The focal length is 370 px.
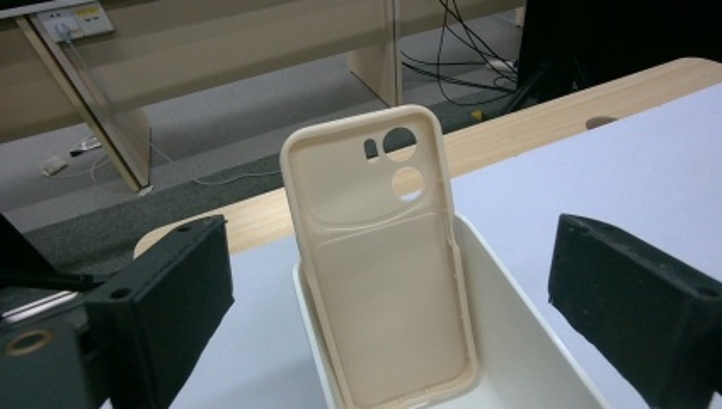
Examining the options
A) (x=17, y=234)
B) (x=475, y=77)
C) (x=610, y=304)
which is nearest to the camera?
(x=610, y=304)

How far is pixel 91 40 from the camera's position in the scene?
1.16 metres

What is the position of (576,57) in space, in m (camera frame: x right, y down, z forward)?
(0.756, -0.518, 1.283)

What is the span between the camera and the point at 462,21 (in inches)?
63.54

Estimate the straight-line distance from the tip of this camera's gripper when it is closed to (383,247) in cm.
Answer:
8.8

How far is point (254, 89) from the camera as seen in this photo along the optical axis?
2156mm

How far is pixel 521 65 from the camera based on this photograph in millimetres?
1354

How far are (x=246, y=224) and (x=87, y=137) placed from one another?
77.71 inches

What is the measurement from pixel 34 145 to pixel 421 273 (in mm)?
2386

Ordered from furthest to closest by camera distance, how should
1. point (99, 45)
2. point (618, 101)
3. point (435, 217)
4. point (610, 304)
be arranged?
point (99, 45) → point (618, 101) → point (435, 217) → point (610, 304)

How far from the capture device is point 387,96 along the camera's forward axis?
71.67 inches

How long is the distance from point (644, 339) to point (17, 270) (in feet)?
4.47

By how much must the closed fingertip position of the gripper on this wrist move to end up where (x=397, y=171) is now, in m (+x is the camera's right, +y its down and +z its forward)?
(0.010, -0.025, 0.083)

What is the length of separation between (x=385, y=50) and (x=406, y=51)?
0.56 m

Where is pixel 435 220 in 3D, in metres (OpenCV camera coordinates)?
(0.041, 0.009, 0.202)

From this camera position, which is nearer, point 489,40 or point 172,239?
point 172,239

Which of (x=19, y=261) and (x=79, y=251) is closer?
(x=19, y=261)

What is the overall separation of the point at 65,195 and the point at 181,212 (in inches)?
22.91

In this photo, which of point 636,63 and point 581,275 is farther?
point 636,63

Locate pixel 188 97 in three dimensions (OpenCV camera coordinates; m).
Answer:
(-1.008, -0.626, 2.151)

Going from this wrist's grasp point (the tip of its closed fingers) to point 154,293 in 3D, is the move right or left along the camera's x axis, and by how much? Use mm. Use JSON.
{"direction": "left", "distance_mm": 45}

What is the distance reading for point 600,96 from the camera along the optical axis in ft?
1.63

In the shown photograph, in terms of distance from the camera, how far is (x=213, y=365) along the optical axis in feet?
0.84

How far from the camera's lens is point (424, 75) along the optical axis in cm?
195.9

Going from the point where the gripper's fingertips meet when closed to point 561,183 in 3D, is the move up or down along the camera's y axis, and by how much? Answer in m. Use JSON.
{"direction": "up", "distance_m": 0.029}

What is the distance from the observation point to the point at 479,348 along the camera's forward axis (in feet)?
0.71

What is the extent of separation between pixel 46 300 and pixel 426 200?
1345 mm
